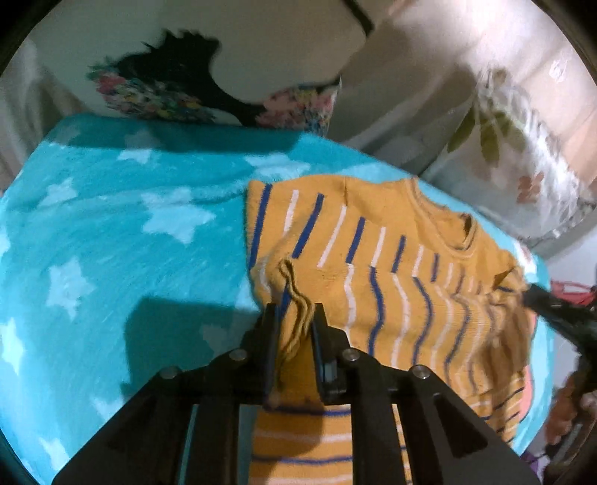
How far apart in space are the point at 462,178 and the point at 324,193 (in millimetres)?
237

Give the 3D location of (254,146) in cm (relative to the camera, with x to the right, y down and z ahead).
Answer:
(-4.1, -10.3, 21.0)

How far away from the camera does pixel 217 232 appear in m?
0.166

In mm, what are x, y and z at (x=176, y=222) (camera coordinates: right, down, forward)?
(-92, -20, 158)

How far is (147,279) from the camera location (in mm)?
136

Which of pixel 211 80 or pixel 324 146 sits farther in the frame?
pixel 324 146

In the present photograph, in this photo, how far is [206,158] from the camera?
0.624 ft

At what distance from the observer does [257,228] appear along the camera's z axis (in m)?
0.163

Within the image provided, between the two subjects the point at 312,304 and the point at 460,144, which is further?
the point at 460,144

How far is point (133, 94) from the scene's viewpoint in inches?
5.25

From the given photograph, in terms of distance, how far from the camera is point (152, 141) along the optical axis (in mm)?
182

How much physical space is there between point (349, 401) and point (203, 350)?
4.07 inches

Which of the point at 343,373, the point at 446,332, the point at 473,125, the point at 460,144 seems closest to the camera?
the point at 343,373

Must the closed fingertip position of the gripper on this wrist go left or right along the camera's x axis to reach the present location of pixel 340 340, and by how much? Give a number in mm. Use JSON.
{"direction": "right", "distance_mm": 19}

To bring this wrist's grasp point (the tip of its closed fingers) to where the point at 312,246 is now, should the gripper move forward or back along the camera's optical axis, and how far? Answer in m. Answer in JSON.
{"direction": "forward", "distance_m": 0.024}

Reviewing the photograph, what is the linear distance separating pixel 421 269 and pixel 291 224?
12.3cm

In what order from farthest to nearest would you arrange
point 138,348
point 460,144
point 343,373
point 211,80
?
point 460,144 → point 211,80 → point 138,348 → point 343,373

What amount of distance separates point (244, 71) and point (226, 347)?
0.200m

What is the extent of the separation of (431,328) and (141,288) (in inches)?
8.61

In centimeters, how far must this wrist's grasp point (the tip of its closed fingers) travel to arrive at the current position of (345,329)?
3.6

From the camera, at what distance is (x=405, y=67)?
6.92 inches

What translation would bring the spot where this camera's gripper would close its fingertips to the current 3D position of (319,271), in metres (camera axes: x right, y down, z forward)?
(0.015, -0.021, 0.015)

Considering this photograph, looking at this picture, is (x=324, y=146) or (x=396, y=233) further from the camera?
(x=324, y=146)

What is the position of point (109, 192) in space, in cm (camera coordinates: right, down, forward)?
(-16.5, -5.0, 14.8)

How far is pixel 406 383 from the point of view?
64 mm

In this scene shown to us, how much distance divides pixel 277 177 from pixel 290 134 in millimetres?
69

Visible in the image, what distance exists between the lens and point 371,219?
7.64 inches
